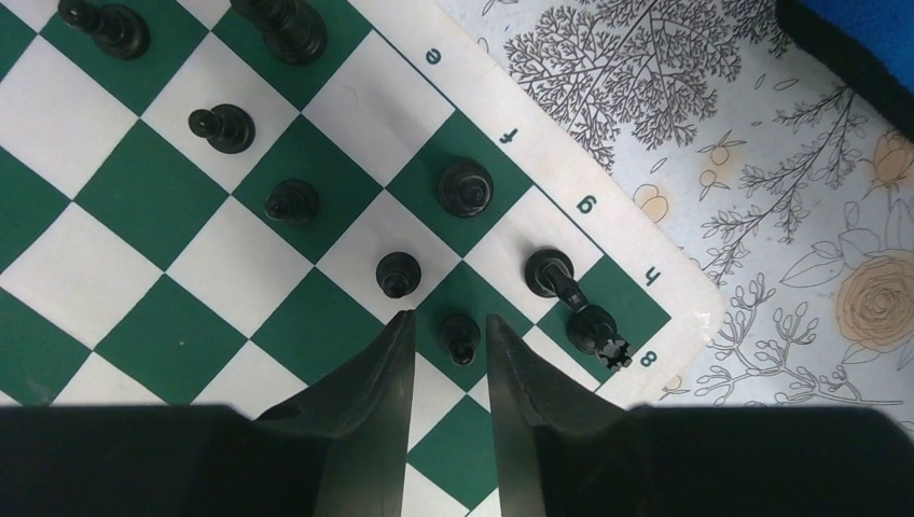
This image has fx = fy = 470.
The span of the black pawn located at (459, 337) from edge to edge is 0.6 inches.
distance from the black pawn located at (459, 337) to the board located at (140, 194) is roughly 4.7 inches
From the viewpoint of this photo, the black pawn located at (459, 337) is 6.5 inches away.
